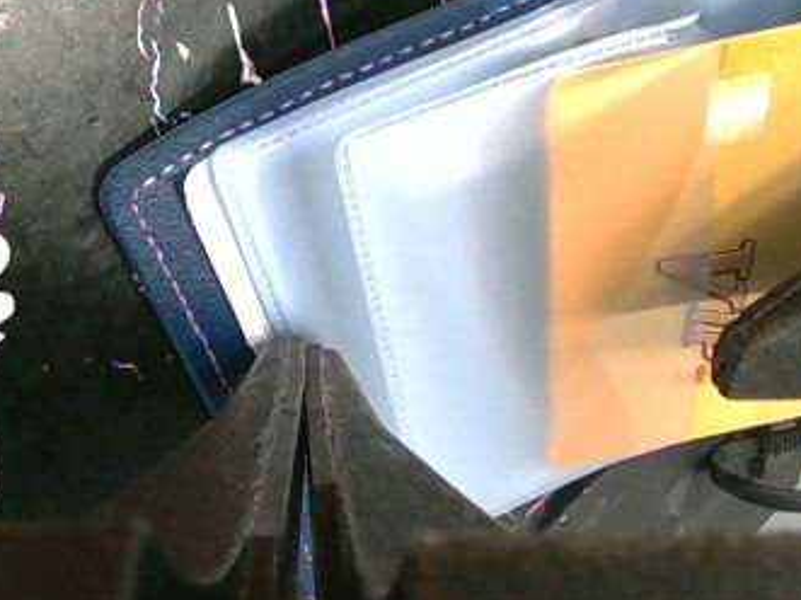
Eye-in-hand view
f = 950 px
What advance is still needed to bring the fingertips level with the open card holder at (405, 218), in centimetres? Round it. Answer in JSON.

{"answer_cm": 1}

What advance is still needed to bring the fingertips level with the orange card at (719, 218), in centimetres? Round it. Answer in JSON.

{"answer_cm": 1}

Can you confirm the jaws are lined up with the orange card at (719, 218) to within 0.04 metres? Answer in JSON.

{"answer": false}

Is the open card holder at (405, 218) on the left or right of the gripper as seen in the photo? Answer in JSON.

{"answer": "right"}

